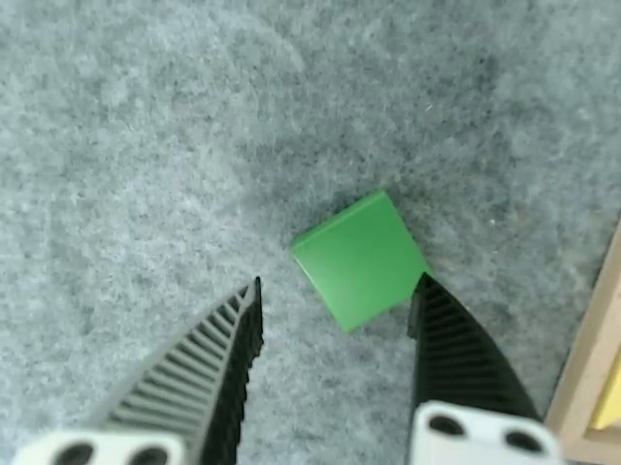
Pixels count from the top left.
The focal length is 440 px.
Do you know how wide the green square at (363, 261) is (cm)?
Roughly 3.4 cm
